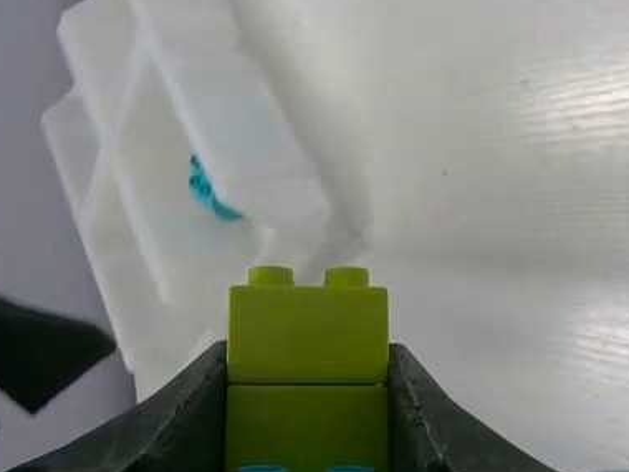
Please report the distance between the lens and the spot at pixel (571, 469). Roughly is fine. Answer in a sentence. The spot at pixel (571, 469) sits 29 cm from the camera.
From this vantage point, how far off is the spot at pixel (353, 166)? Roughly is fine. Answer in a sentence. The camera is separated from the spot at pixel (353, 166) by 40 cm.
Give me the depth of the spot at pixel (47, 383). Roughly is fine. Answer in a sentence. Seen from the camera, the spot at pixel (47, 383) lies at a depth of 26 cm.
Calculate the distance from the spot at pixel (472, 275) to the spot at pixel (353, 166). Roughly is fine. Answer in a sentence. The actual distance between the spot at pixel (472, 275) and the spot at pixel (353, 166) is close to 11 cm.
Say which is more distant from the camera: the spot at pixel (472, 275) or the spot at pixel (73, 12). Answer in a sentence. Of the spot at pixel (472, 275) and the spot at pixel (73, 12), the more distant from the viewpoint is the spot at pixel (73, 12).
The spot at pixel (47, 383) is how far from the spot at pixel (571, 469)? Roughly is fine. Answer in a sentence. distance from the spot at pixel (571, 469) to the spot at pixel (47, 383) is roughly 24 cm
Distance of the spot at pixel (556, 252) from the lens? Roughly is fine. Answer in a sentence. The distance between the camera and the spot at pixel (556, 252) comes out to 29 cm.
